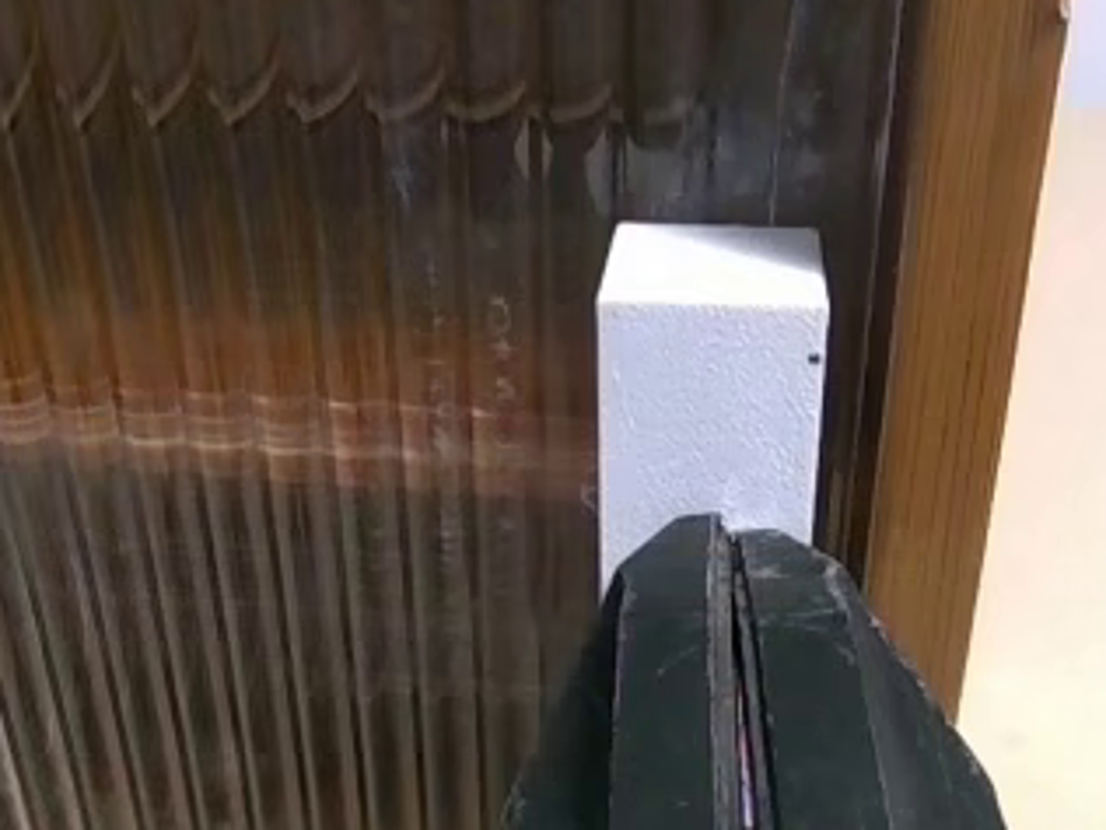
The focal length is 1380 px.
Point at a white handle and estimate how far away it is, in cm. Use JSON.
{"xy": [715, 386], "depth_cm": 10.9}
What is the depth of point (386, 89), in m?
0.125
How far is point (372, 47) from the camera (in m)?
0.123
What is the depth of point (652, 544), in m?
0.107
